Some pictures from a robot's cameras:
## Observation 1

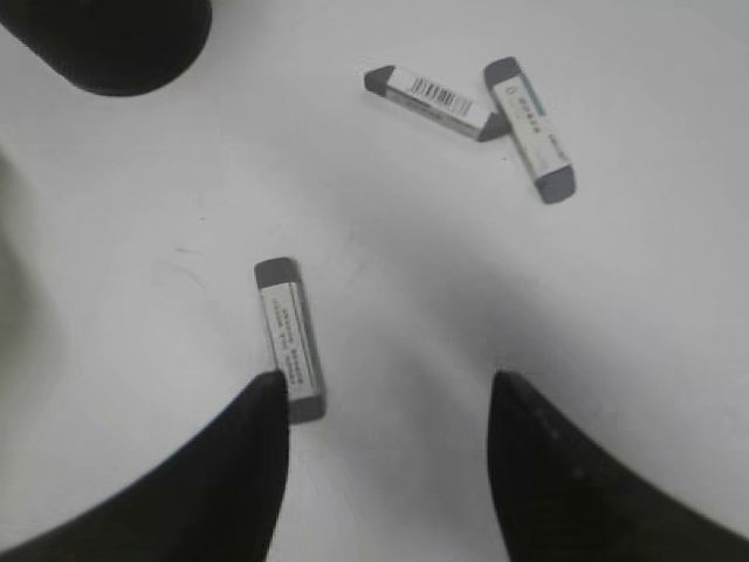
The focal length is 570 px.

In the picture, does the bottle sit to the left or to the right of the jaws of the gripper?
Left
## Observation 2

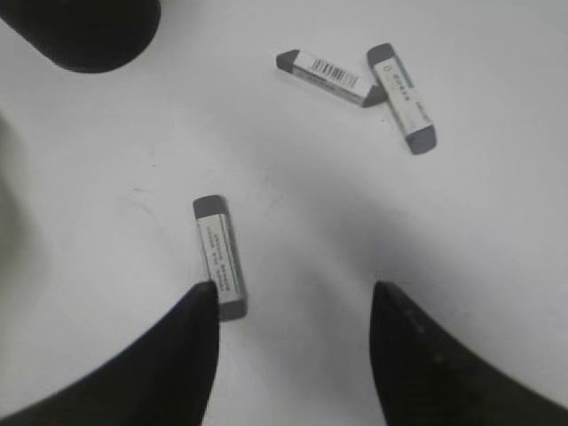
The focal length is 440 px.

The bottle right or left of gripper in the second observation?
Left
